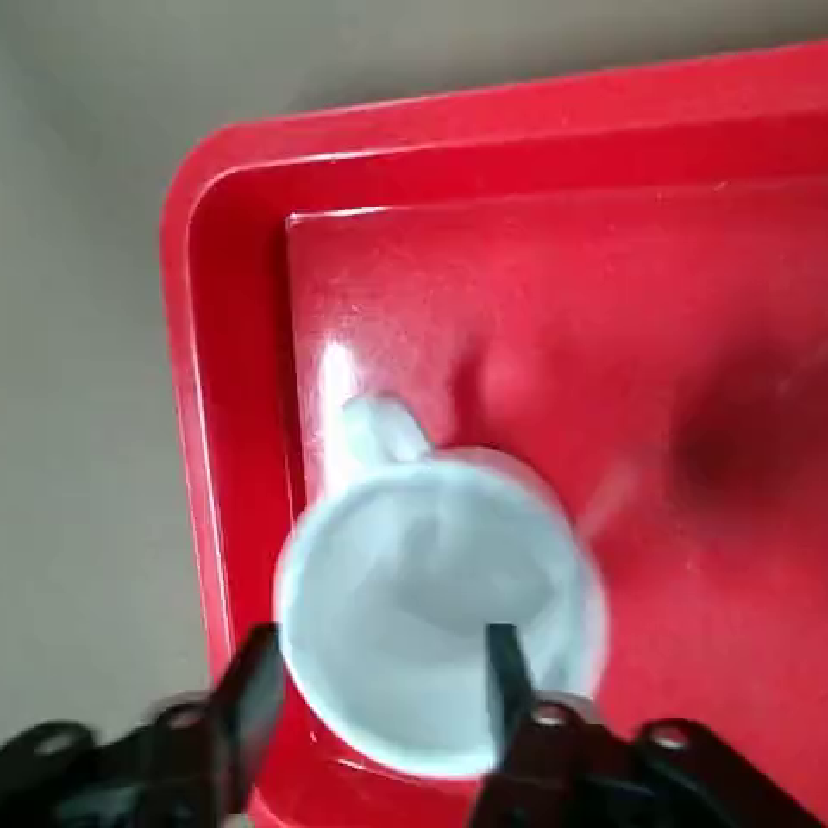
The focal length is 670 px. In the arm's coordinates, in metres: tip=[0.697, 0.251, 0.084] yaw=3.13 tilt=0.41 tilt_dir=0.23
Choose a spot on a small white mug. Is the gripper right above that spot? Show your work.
Small white mug: at (439, 606)
Spot straight below the gripper: (457, 568)
Error right in the image ≈ -0.005 m
Error up in the image ≈ -0.012 m
Image right, in the arm's axes = (cos(yaw), sin(yaw)) = (cos(3.13), sin(3.13)) = (-1.000, 0.012)
Image up, in the arm's axes = (-sin(yaw), cos(yaw)) = (-0.012, -1.000)
Move = error right × image right + error up × image up = -0.005 × (-1.000, 0.012) + (-0.012) × (-0.012, -1.000) = (0.005, 0.012) m
Target = tip + move = (0.697, 0.251) + (0.005, 0.012) = (0.702, 0.263) m
Length of the move = √(0.005² + 0.012²) = 0.013 m
Lined up (within 0.02 m)? 0.013 < 0.02, so yes
